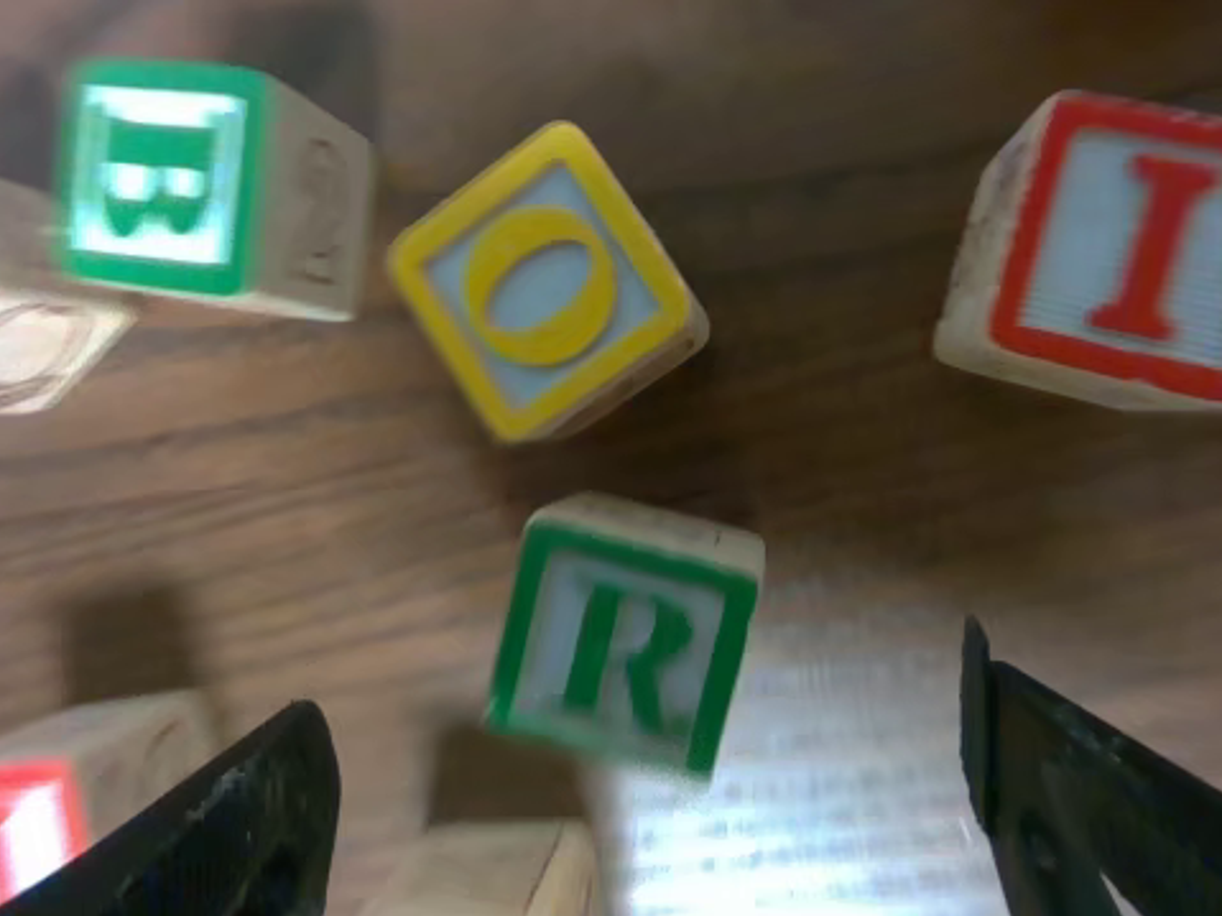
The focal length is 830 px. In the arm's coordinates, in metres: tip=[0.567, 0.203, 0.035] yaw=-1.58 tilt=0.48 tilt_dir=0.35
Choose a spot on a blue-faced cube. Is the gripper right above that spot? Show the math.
Blue-faced cube: at (641, 575)
Spot straight below the gripper: (636, 734)
Gap right in the picture ~ 0.001 m
Gap up in the picture ~ 0.020 m
Picture right, in the arm's axes = (cos(yaw), sin(yaw)) = (cos(-1.58), sin(-1.58)) = (-0.009, -1.000)
Picture up, in the arm's axes = (-sin(yaw), cos(yaw)) = (1.000, -0.009)
Move = gap right * picture right + gap up * picture up = 0.001 * (-0.009, -1.000) + 0.020 * (1.000, -0.009) = (0.020, -0.001) m
Target = tip + move = (0.567, 0.203) + (0.020, -0.001) = (0.587, 0.202) m
Length of the move = sqrt(0.020**2 + (-0.001)**2) = 0.02002 m
Lined up (within 0.02 m)? 0.02002 >= 0.02, so no
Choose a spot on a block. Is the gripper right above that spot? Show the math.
Block: at (549, 302)
Spot straight below the gripper: (636, 734)
Gap right in the picture ~ -0.010 m
Gap up in the picture ~ 0.054 m
Picture right, in the arm's axes = (cos(yaw), sin(yaw)) = (cos(-1.58), sin(-1.58)) = (-0.009, -1.000)
Picture up, in the arm's axes = (-sin(yaw), cos(yaw)) = (1.000, -0.009)
Move = gap right * picture right + gap up * picture up = -0.010 * (-0.009, -1.000) + 0.054 * (1.000, -0.009) = (0.054, 0.010) m
Target = tip + move = (0.567, 0.203) + (0.054, 0.010) = (0.621, 0.213) m
Length of the move = sqrt(0.054**2 + 0.010**2) = 0.055 m
Lined up (within 0.02 m)? 0.055 >= 0.02, so no
